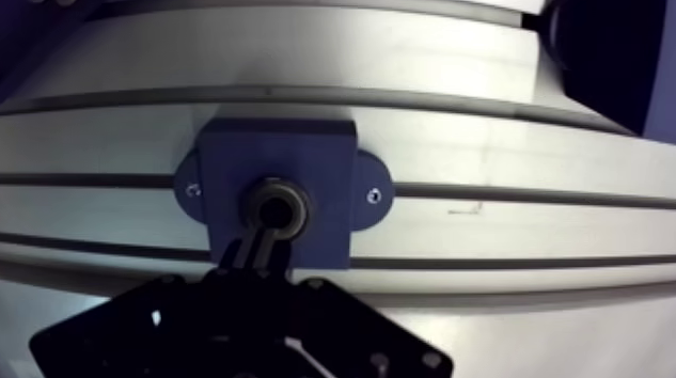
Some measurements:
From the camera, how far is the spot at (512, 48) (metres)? 0.190
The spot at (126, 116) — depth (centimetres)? 20.3
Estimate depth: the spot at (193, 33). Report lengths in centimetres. 18.6
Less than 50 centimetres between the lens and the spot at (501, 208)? yes
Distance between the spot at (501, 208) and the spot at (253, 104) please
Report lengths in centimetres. 15.2
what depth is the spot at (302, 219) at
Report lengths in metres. 0.190
